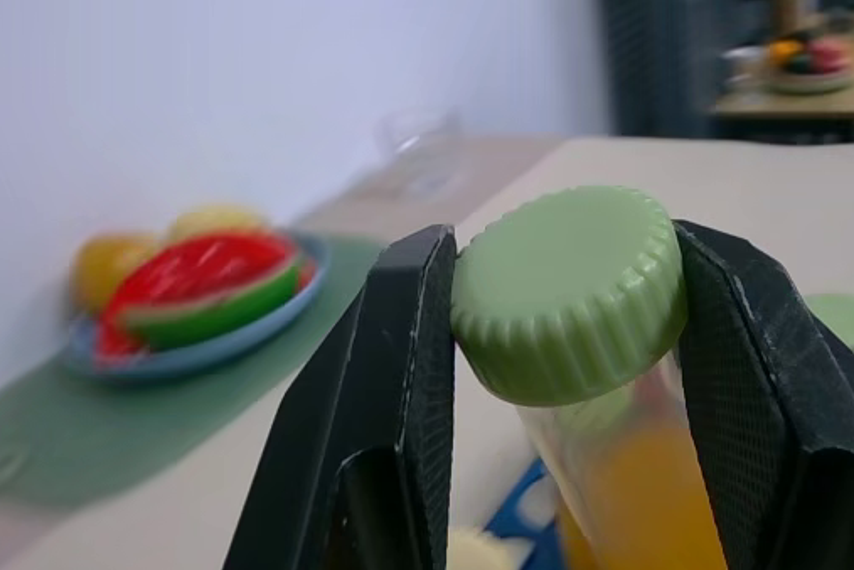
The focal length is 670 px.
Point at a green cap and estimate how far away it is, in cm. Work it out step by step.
Pixel: (570, 295)
Endpoints: (453, 326), (681, 269)
Size in the image = sqrt((681 - 453)^2 + (326 - 269)^2) = 235 px
True size ≈ 2.9 cm
Depth = focal length * true size / size in the image = 670 * 2.9 / 235 = 8.3 cm
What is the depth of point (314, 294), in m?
0.499
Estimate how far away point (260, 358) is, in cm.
47.3
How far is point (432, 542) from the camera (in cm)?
6.3
